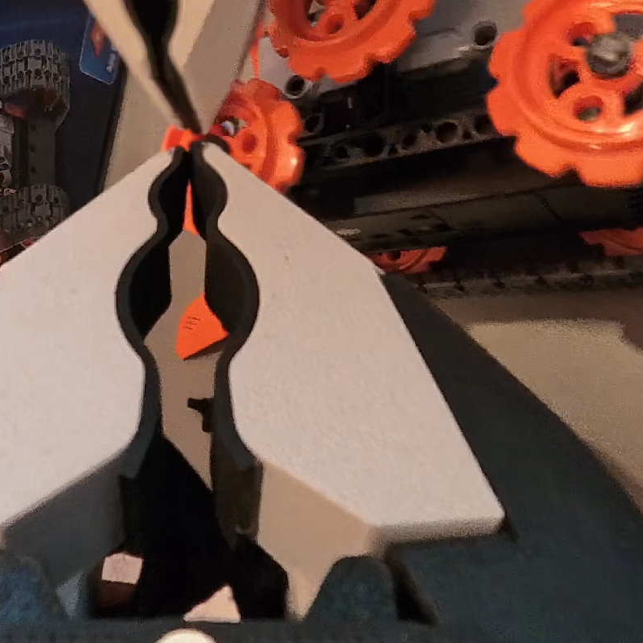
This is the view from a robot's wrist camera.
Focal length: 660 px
The big orange wheel @ (624, 69) is at a depth of 5 inches.
Seen from the camera, the point at (495, 37) lies at a depth of 6 inches.
The camera's distance to the half-built tracked vehicle @ (468, 141) comes out to 6 inches.
The z-distance from the camera to the point at (61, 400) is 3 inches.
Between the big orange wheel @ (624, 69) and the point at (495, 37), the distance is 2 inches.
